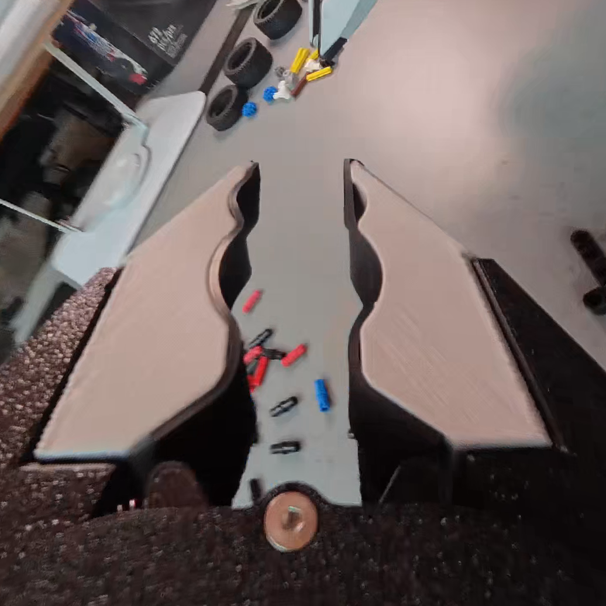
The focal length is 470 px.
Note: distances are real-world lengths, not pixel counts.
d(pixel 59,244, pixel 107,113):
1425 millimetres
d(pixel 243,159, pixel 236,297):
309 millimetres
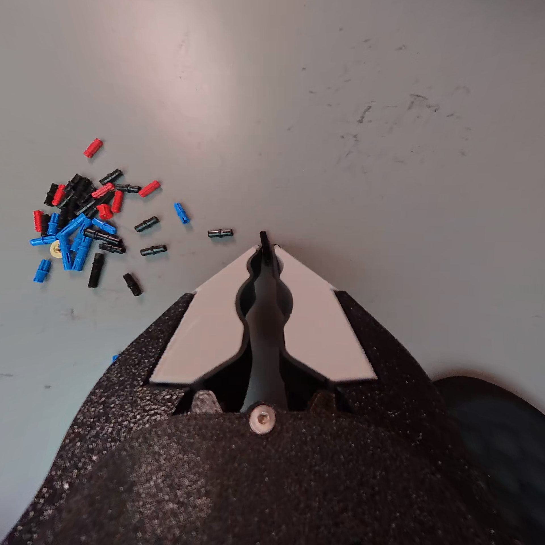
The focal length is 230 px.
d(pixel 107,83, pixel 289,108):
144 millimetres
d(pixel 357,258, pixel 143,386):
135 millimetres
